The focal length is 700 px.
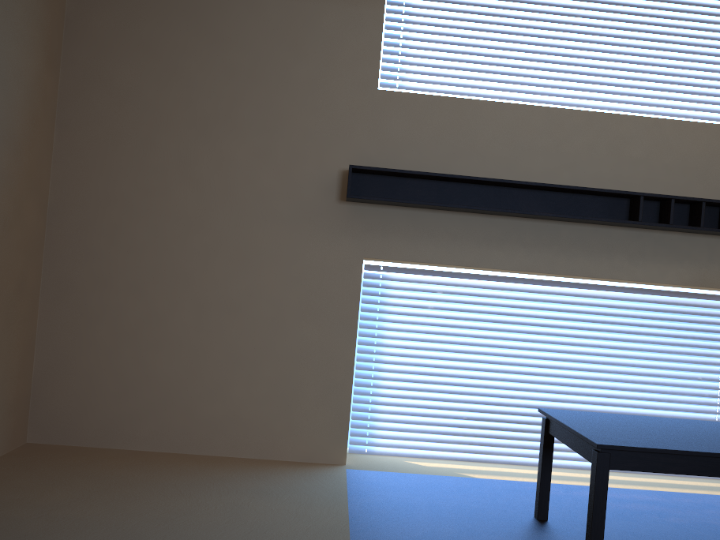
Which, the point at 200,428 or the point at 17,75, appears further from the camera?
the point at 200,428

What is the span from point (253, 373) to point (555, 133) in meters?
2.62

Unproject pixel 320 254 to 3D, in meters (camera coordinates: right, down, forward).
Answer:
(-0.26, -0.10, 4.70)

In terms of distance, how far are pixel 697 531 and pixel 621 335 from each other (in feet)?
5.33

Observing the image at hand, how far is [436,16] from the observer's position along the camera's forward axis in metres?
5.11

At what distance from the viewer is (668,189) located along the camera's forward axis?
4.79 m

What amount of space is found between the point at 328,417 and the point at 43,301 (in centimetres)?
202

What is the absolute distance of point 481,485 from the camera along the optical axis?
14.5 ft

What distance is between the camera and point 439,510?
12.7 ft

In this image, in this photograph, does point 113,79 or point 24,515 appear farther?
point 113,79

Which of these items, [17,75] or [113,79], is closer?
[17,75]

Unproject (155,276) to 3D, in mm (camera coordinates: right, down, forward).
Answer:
(-1353, 45, 4659)

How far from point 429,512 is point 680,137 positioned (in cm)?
306

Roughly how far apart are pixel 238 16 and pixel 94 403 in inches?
108

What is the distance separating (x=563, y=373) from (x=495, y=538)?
6.30ft

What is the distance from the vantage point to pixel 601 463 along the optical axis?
3.06m

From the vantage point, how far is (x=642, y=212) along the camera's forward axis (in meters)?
4.58

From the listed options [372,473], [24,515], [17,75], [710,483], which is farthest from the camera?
[710,483]

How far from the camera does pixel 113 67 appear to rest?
468 centimetres

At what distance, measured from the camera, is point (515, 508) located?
3996 mm

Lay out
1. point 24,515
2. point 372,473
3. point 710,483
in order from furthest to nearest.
point 710,483 → point 372,473 → point 24,515

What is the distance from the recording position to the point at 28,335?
4499 mm

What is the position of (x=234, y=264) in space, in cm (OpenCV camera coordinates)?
(-84, -4, 468)
